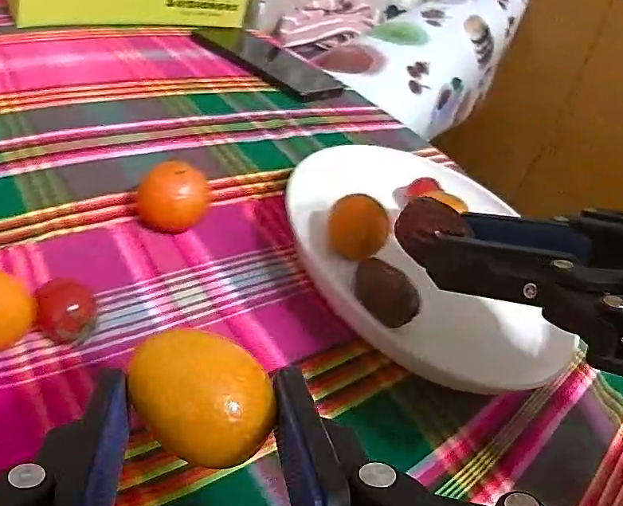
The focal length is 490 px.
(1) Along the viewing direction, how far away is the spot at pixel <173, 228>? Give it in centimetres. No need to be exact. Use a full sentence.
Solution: The estimated depth of the spot at pixel <173, 228> from the camera is 23 cm.
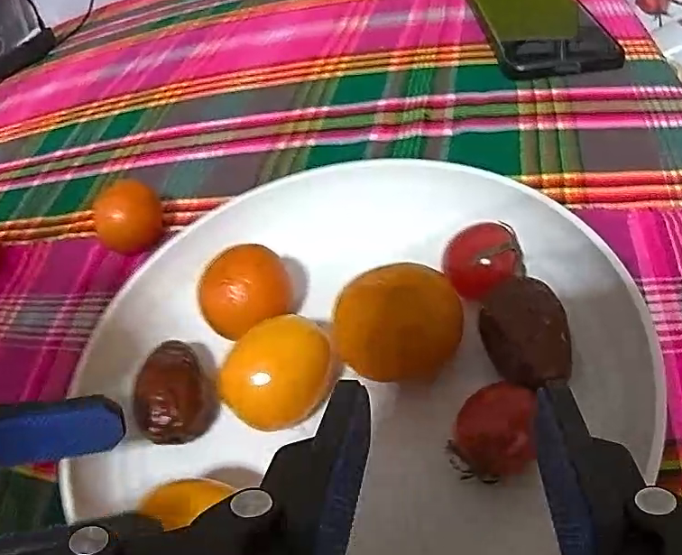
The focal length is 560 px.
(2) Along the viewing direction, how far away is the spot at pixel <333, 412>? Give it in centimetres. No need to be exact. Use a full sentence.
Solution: The estimated depth of the spot at pixel <333, 412> from the camera is 11 cm.
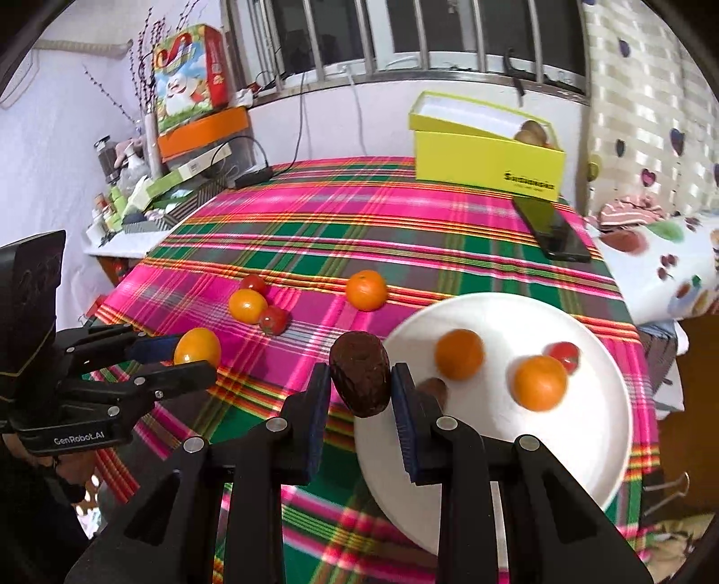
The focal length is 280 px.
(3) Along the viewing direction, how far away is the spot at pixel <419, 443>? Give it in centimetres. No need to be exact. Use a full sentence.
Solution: The estimated depth of the spot at pixel <419, 443> from the camera is 7 cm.
